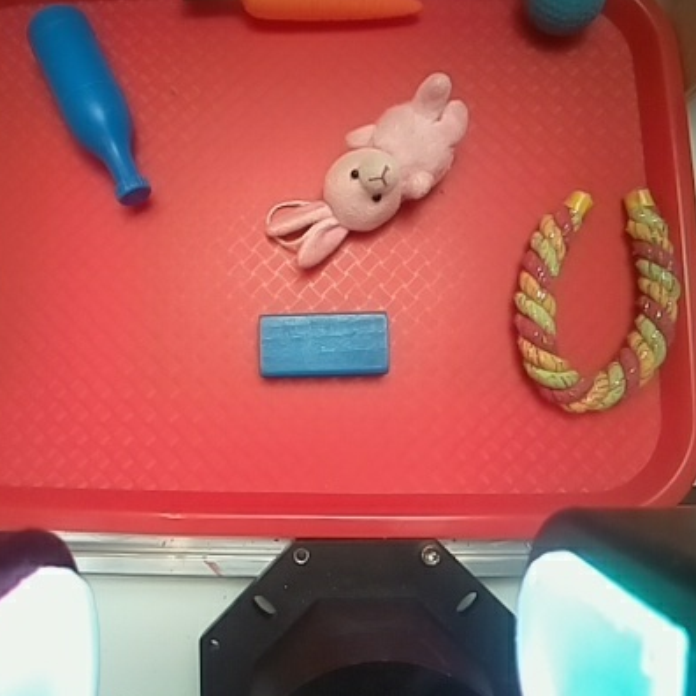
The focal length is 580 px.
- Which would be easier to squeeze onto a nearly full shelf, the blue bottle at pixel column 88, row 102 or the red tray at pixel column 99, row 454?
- the blue bottle
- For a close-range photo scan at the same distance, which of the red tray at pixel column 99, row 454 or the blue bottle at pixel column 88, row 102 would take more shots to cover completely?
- the red tray
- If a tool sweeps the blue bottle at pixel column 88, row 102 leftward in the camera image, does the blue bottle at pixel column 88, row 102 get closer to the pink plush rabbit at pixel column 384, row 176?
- no
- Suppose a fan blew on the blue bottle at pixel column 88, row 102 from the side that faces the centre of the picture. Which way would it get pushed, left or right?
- left
